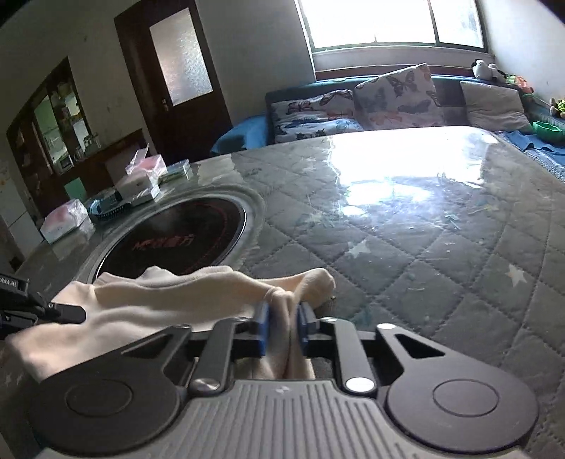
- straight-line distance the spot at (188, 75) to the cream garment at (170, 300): 2.76 meters
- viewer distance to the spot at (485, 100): 1.32 meters
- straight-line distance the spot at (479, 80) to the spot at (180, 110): 2.77 meters
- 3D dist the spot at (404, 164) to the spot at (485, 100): 1.95 meters
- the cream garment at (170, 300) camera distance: 0.18 meters
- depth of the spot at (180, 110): 2.25 meters
